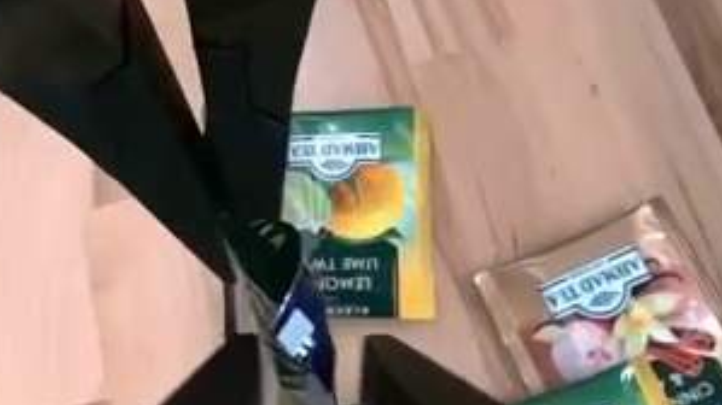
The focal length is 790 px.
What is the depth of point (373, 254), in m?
0.26
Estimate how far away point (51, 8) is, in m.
0.09
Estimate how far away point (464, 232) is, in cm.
25.9
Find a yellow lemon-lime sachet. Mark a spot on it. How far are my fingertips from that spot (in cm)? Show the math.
Where the fingertips would meet: pixel (325, 363), depth: about 10.9 cm
Yellow lemon-lime sachet: pixel (356, 189), depth: about 26.6 cm
Forward = object depth - fingertip depth = 26.6 - 10.9 = 15.7 cm
Right of the fingertips: about 2.6 cm
Down from the fingertips: about -3.2 cm
Distance = sqrt(forward^2 + right^2 + down^2) = sqrt(15.7^2 + 2.6^2 + (-3.2)^2) = 16.2 cm
